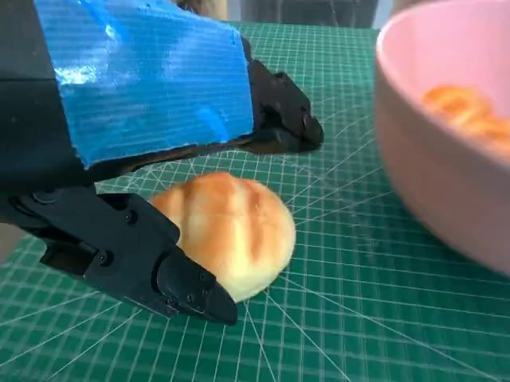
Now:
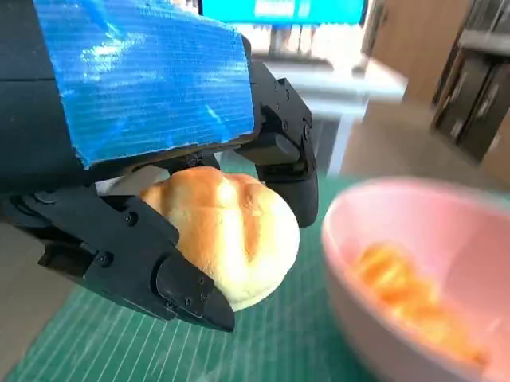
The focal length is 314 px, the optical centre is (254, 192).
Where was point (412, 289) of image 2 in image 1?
[498, 133]
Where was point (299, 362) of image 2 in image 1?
[337, 229]
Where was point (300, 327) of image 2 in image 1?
[338, 193]
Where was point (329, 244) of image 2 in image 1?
[387, 64]
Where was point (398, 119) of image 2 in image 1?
out of view
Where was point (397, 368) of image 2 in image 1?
[480, 222]
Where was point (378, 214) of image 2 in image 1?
[450, 45]
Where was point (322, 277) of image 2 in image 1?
[365, 140]
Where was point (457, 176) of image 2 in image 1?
out of view
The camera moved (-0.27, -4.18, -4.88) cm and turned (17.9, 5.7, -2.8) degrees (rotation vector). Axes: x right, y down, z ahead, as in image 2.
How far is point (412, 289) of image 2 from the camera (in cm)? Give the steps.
Match in image 1: (498, 133)
Lens distortion: small
With the camera's turn undone = (498, 133) rotated by (-17.9, -5.7, 2.8) degrees = (451, 243)
Parallax in y = 243 − 289 = -46 px
Pixels from centre = 243 − 192 = 51 px
Depth = (focal length × move down − pixels from centre × move ahead) / parallax = (314 × (-4.18) − 51 × (-4.88)) / (-46) = (-1312.52 − (-248.88)) / (-46) = -1063.64 / (-46) = 23.1 cm
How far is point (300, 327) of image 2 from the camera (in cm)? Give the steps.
Match in image 1: (338, 193)
Lens distortion: small
With the camera's turn undone = (338, 193) rotated by (-17.9, -5.7, 2.8) degrees = (306, 297)
Parallax in y = 297 − 327 = -30 px
Pixels from centre = 297 − 192 = 105 px
Depth = (focal length × move down − pixels from centre × move ahead) / parallax = (314 × (-4.18) − 105 × (-4.88)) / (-30) = (-1312.52 − (-512.4)) / (-30) = -800.12 / (-30) = 26.7 cm
